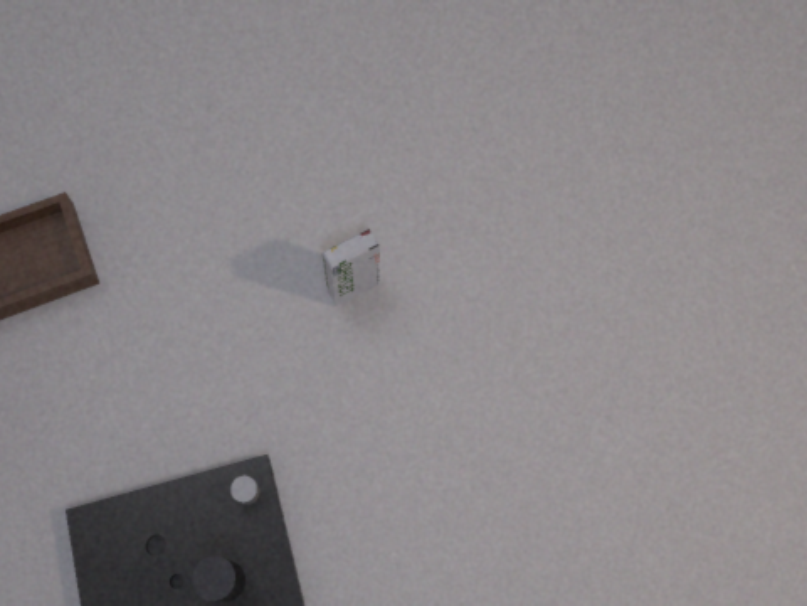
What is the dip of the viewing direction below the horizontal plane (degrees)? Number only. 71
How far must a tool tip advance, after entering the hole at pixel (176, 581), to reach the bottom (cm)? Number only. 0.5
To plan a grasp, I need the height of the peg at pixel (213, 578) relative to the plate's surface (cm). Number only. 3.4
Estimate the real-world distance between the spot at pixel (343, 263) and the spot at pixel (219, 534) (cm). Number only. 14.2
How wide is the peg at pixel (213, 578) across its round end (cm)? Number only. 1.9
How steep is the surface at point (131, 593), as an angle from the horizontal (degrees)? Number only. 0
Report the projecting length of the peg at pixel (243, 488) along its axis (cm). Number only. 1.1
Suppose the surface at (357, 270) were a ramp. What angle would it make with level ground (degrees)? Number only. 90
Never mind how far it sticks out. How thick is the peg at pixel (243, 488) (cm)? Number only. 1.2
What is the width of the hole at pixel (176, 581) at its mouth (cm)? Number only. 0.7
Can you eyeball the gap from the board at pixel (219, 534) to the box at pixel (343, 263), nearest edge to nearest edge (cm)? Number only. 8.6
